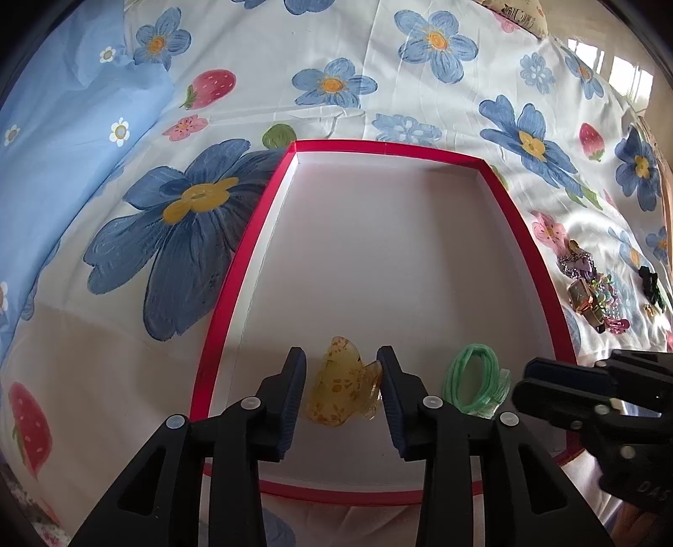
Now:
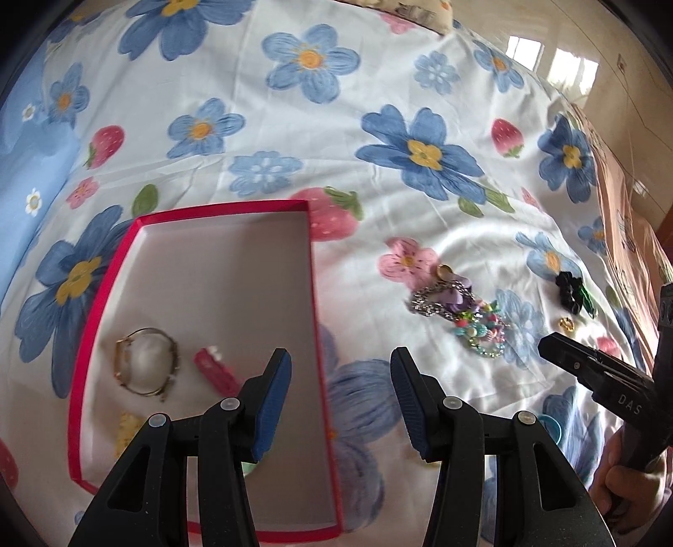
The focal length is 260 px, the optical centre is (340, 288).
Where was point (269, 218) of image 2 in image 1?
[445, 170]
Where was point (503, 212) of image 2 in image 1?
[596, 208]
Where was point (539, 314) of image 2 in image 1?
[632, 296]
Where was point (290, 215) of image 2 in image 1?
[466, 171]
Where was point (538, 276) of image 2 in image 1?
[628, 265]
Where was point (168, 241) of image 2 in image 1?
[333, 171]
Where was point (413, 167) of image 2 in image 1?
[526, 155]
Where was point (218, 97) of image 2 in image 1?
[347, 58]
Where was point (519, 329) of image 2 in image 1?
[623, 304]
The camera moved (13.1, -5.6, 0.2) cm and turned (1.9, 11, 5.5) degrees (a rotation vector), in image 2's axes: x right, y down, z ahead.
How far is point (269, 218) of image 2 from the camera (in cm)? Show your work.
In image 1: (445, 170)
Lens distortion: too large to triangulate
Depth ~ 26.7 cm
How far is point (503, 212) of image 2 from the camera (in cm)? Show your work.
In image 1: (596, 208)
Lens distortion: too large to triangulate
Depth ~ 41.4 cm
